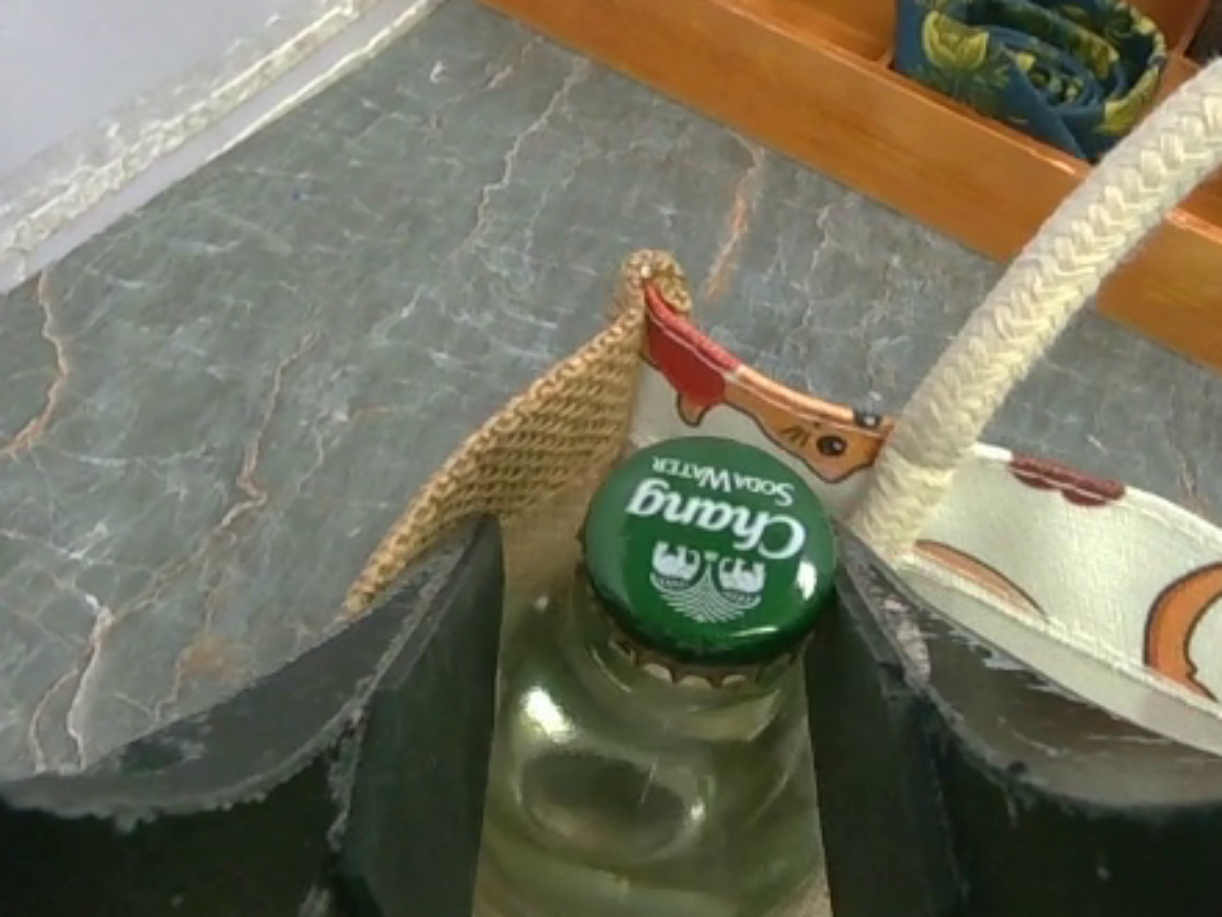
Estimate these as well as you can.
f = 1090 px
width check, the green cap at 712,548 vs 1 cm: is it wider
Write 1 for yes and 0 for no.
1
How far is the green cap at 712,548 located from the bottle at 648,846? A rough figure will do.
4 cm
